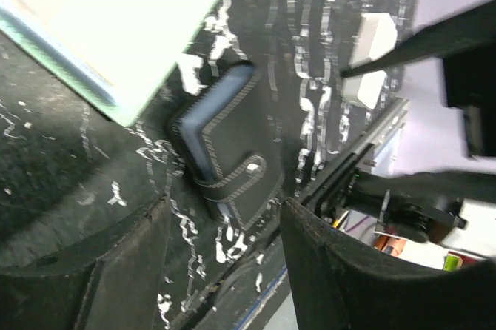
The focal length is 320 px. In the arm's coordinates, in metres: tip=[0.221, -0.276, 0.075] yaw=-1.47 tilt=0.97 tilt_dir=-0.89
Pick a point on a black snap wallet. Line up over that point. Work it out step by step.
Black snap wallet: at (220, 132)
Spot straight below the gripper: (141, 167)
Gap right in the picture ~ 0.035 m
Gap up in the picture ~ 0.020 m
Picture right, in the arm's axes = (cos(yaw), sin(yaw)) = (cos(-1.47), sin(-1.47)) = (0.101, -0.995)
Picture up, in the arm's axes = (-sin(yaw), cos(yaw)) = (0.995, 0.101)
Move = gap right * picture right + gap up * picture up = 0.035 * (0.101, -0.995) + 0.020 * (0.995, 0.101) = (0.023, -0.033) m
New position = tip + move = (0.221, -0.276) + (0.023, -0.033) = (0.244, -0.309) m
Distance to move = sqrt(0.023**2 + (-0.033)**2) = 0.040 m
Lined up to begin with (within 0.02 m)? 0.040 >= 0.02, so no
